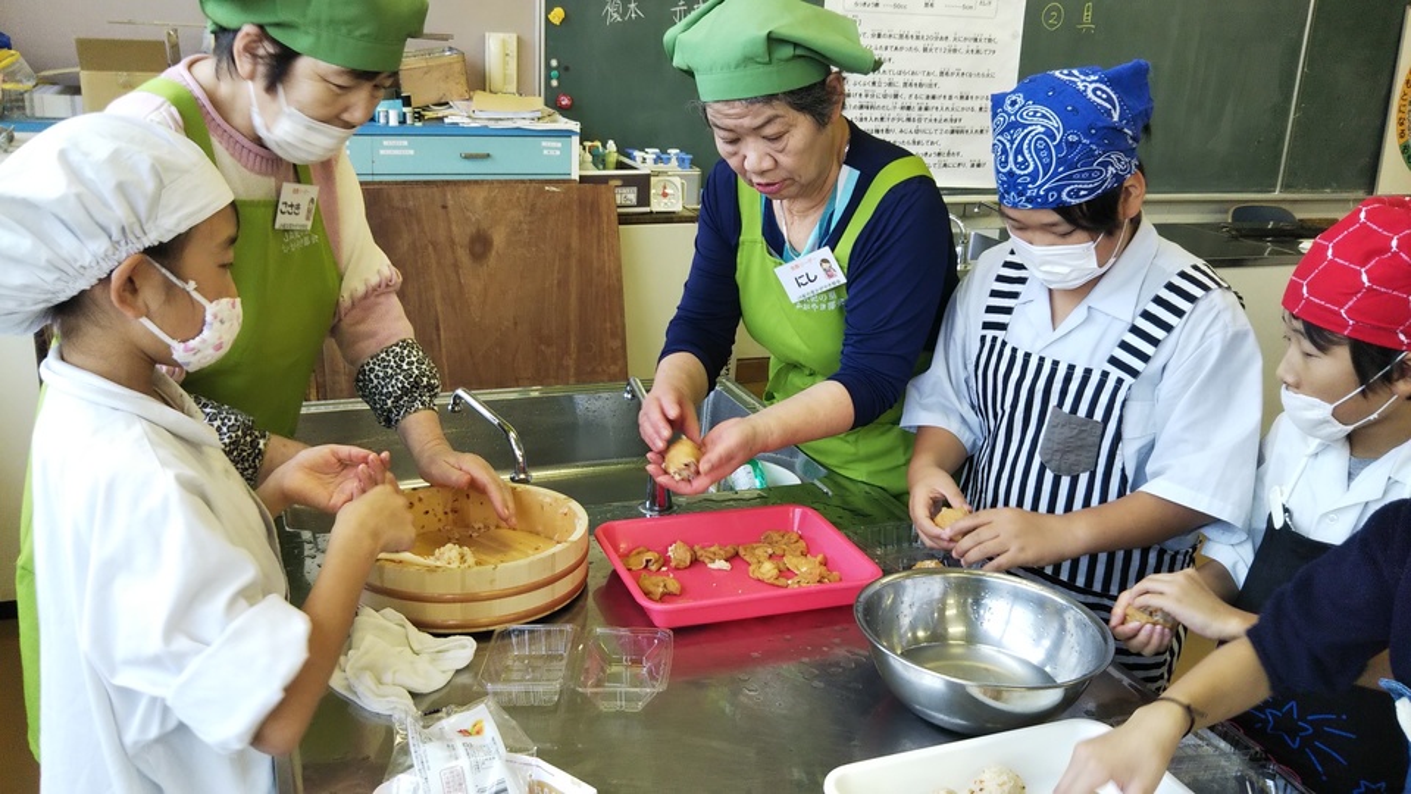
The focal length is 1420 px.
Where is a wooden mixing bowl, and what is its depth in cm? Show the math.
Location: (498, 566)
Endpoints: (363, 590), (587, 537)
Size in pixels = sqrt((587 - 363)^2 + (590 - 537)^2) = 230 px
Actual size: about 27.1 cm
Distance = focal length * actual size / size in pixels = 1420 * 27.1 / 230 = 167.3 cm
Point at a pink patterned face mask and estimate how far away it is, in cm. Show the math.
Location: (207, 335)
Endpoints: (150, 258), (216, 360)
Size in pixels = sqrt((216 - 150)^2 + (360 - 258)^2) = 121 px
Actual size: about 12.4 cm
Distance = focal length * actual size / size in pixels = 1420 * 12.4 / 121 = 145.5 cm
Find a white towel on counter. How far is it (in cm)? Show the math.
Location: (396, 662)
Endpoints: (334, 671), (474, 652)
Size in pixels = sqrt((474 - 334)^2 + (671 - 652)^2) = 141 px
Actual size: about 15.5 cm
Distance = focal length * actual size / size in pixels = 1420 * 15.5 / 141 = 156.1 cm
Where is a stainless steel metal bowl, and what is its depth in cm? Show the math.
Location: (979, 647)
Endpoints: (859, 624), (1106, 668)
Size in pixels = sqrt((1106 - 859)^2 + (668 - 624)^2) = 251 px
Actual size: about 29.2 cm
Distance = focal length * actual size / size in pixels = 1420 * 29.2 / 251 = 165.2 cm
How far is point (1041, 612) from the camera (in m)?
1.662
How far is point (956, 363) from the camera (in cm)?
205.6
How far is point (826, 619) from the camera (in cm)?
174.6
